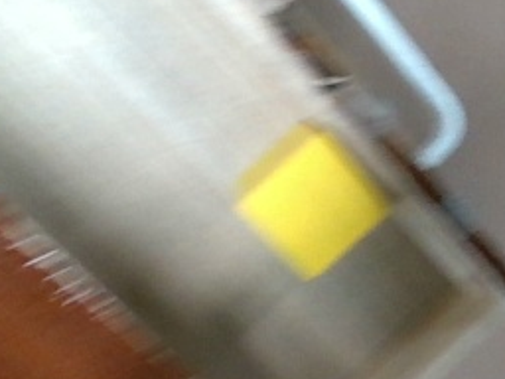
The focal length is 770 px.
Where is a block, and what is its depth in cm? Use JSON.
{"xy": [310, 200], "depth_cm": 35.0}
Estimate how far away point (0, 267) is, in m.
0.281
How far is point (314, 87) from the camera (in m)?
0.326
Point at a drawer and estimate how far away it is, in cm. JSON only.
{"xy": [66, 66], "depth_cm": 34.9}
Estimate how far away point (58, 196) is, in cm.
36.6
